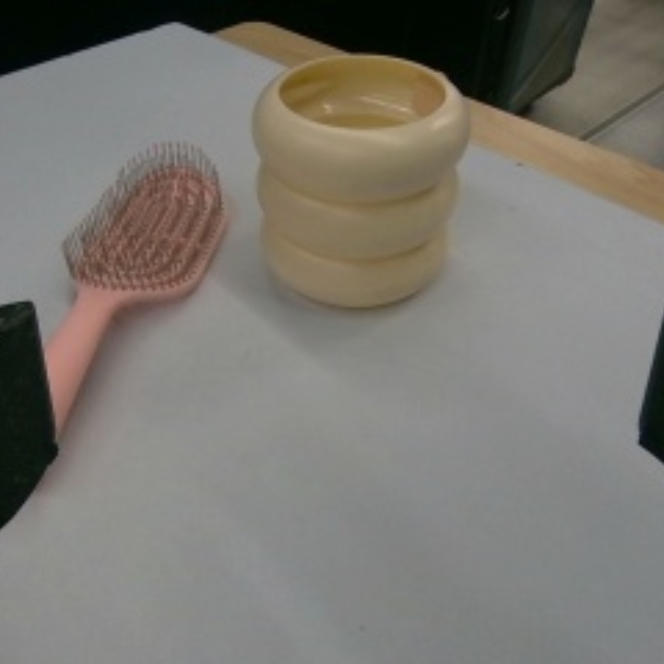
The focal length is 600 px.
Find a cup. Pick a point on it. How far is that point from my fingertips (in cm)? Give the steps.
Where the fingertips would meet: at (350, 366), depth ≈ 11.2 cm
Cup: at (361, 175), depth ≈ 25.7 cm
Ahead = object depth - fingertip depth = 25.7 - 11.2 = 14.5 cm
Right of the fingertips ≈ 1.6 cm
Down from the fingertips ≈ -7.3 cm
Total distance = √(ahead² + right² + down²) = √(14.5² + 1.6² + (-7.3)²) = 16.3 cm
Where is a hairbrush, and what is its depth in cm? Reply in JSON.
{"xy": [134, 250], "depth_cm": 34.0}
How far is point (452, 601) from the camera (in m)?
0.21
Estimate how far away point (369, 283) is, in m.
0.30
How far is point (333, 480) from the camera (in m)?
0.25
